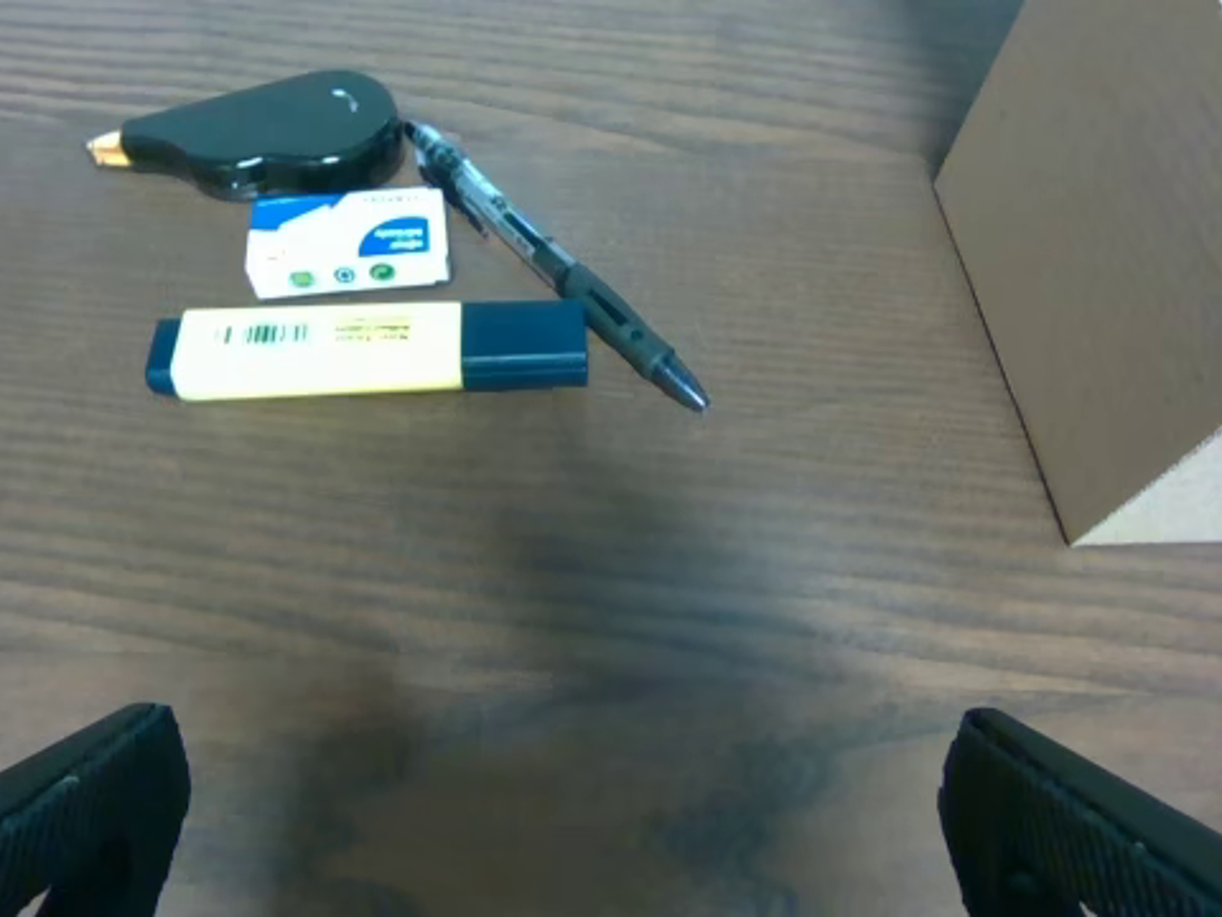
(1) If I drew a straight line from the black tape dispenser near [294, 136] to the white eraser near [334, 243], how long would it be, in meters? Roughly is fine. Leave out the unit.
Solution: 0.05
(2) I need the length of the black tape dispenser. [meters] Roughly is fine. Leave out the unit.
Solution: 0.10
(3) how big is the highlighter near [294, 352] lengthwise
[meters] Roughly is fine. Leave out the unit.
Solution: 0.11
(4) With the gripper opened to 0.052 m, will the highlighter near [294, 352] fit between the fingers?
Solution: Yes
